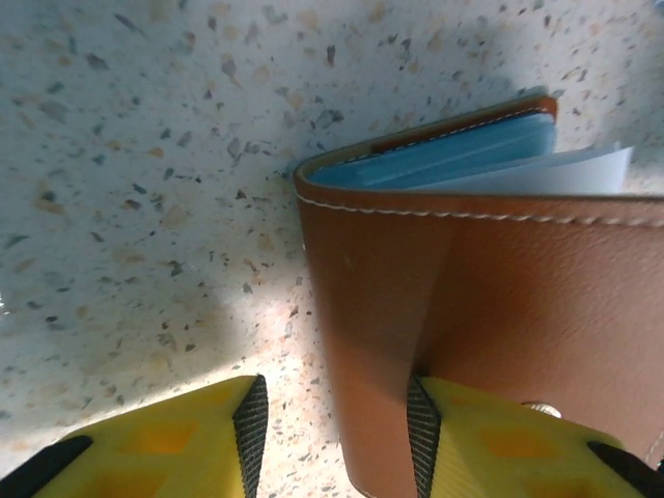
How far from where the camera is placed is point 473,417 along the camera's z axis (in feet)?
0.227

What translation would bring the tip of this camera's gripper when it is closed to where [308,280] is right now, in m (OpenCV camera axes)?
(-0.007, -0.026, 0.008)

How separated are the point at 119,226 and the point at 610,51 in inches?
5.33

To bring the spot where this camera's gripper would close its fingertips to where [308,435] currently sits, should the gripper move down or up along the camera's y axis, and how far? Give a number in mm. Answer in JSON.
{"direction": "down", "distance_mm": 26}

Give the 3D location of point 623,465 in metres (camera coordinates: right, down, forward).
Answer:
(0.041, 0.030, 0.056)

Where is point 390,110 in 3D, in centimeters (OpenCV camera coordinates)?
(1.3, -3.1, 9.0)

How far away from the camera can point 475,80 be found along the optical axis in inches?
3.81

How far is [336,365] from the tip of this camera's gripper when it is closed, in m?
0.008

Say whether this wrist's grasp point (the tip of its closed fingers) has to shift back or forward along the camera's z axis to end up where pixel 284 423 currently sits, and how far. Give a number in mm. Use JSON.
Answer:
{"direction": "forward", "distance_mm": 28}

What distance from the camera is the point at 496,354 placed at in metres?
0.077

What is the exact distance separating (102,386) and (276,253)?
0.157 ft

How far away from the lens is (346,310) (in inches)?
3.33

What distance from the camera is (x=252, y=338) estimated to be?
101 mm

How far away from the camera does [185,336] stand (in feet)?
0.301

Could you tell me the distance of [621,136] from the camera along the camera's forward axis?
0.135 metres

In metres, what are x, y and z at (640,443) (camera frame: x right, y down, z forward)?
(0.065, 0.041, 0.084)

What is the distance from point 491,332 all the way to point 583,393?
0.023 m

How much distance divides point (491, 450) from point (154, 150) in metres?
0.075

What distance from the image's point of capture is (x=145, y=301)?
83 mm

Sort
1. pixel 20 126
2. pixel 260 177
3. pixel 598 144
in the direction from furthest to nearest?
pixel 598 144 → pixel 260 177 → pixel 20 126

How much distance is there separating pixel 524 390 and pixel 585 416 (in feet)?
0.047

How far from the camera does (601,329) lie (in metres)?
0.069

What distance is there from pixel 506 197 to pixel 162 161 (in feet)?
0.193

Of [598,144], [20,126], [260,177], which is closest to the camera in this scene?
[20,126]

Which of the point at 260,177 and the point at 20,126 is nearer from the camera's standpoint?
the point at 20,126

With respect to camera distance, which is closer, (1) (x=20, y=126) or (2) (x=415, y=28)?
(1) (x=20, y=126)
